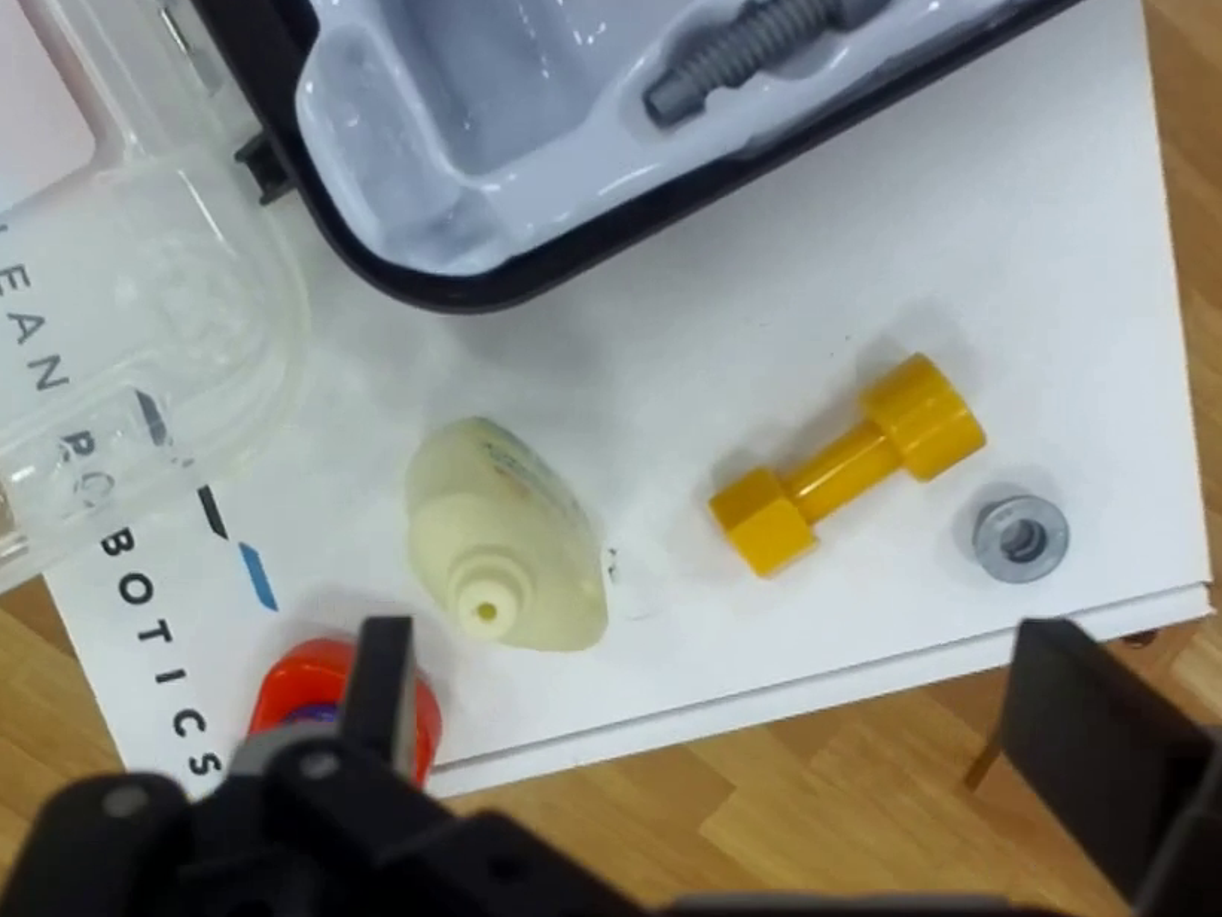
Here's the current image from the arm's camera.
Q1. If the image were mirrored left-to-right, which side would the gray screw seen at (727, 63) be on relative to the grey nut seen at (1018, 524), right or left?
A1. right

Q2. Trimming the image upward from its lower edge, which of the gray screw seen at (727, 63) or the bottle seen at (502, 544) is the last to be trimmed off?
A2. the gray screw

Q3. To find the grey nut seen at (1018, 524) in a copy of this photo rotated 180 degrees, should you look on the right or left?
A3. left

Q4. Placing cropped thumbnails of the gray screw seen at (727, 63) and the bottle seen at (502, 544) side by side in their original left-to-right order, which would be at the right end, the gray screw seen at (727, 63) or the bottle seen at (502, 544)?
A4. the gray screw

